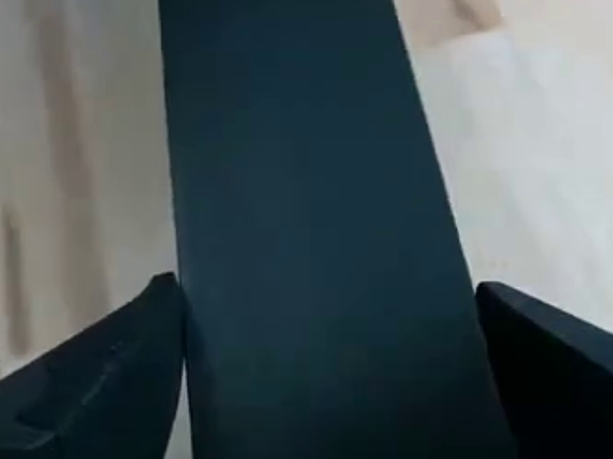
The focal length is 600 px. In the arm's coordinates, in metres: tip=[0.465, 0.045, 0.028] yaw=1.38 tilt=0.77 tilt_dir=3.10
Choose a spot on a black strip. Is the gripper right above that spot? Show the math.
Black strip: pixel (350, 439)
Where the gripper would land: (339, 308)
Error right in the picture ≈ 0.001 m
Error up in the picture ≈ -0.022 m
Picture right, in the arm's axes = (cos(yaw), sin(yaw)) = (cos(1.38), sin(1.38)) = (0.190, 0.982)
Picture up, in the arm's axes = (-sin(yaw), cos(yaw)) = (-0.982, 0.190)
Move = error right * picture right + error up * picture up = 0.001 * (0.190, 0.982) + (-0.022) * (-0.982, 0.190) = (0.022, -0.003) m
Goal = tip + move = (0.465, 0.045) + (0.022, -0.003) = (0.487, 0.042) m
Distance to move = sqrt(0.022^2 + (-0.003)^2) = 0.022 m
Lined up (within 0.02 m)? 0.022 >= 0.02, so no
